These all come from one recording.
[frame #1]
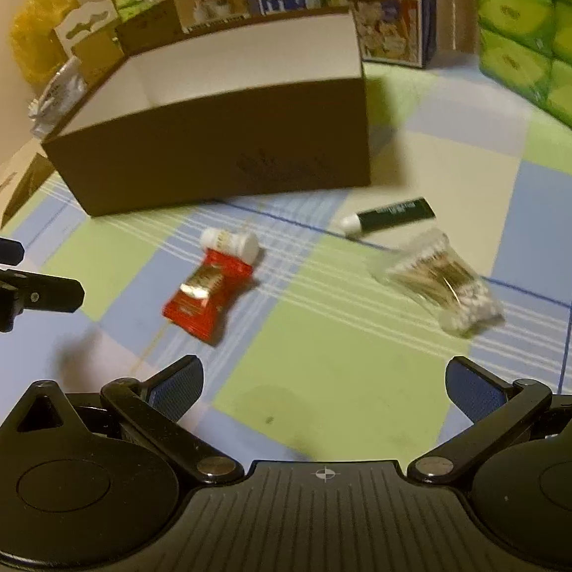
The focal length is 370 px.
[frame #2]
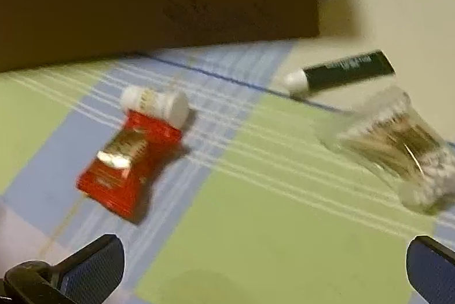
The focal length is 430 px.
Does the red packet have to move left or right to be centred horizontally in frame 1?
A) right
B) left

A) right

